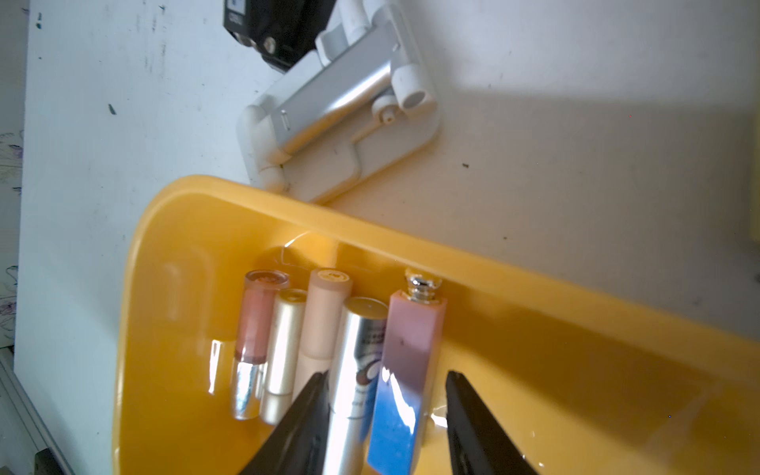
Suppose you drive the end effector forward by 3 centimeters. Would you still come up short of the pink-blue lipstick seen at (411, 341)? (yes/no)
No
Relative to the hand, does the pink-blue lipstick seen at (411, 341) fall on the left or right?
My answer: right.
